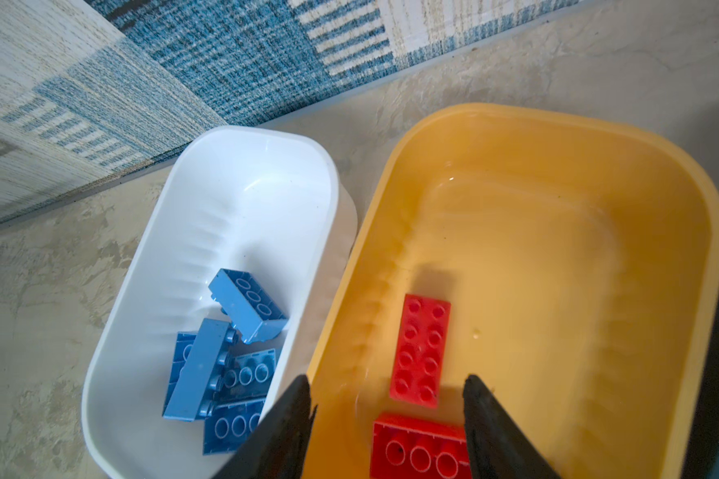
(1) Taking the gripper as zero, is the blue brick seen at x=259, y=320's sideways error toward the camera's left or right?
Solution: left
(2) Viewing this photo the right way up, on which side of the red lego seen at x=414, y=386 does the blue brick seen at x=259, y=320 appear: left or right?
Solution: left
